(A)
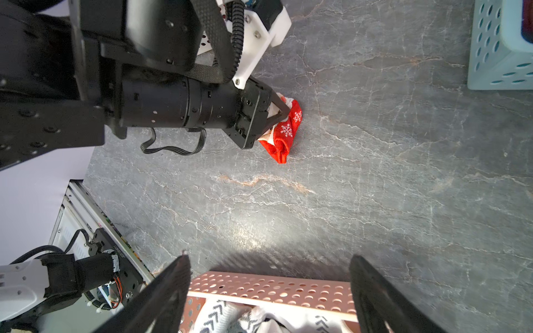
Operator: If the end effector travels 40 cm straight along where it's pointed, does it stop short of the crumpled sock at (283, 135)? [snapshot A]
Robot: no
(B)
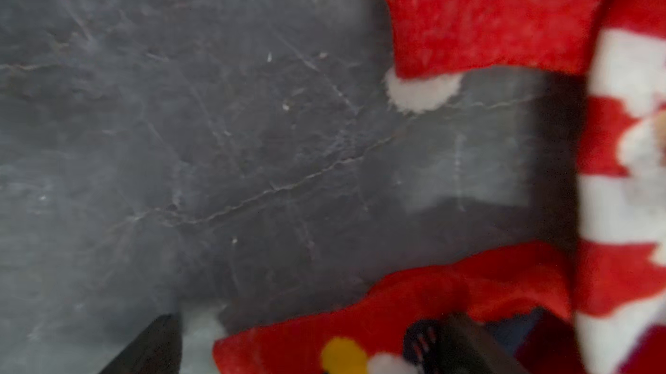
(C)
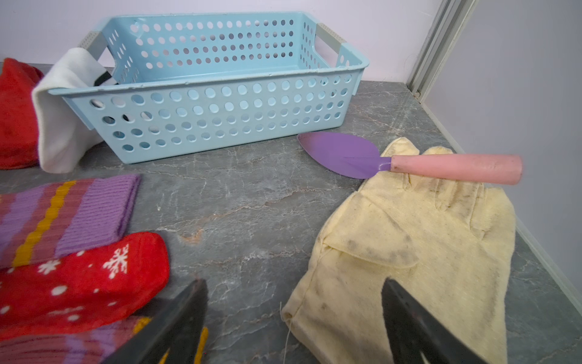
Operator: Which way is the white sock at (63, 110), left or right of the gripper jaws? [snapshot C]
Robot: left
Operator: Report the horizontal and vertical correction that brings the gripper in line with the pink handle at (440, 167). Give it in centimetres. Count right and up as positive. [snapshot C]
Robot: (+14.5, +0.6)
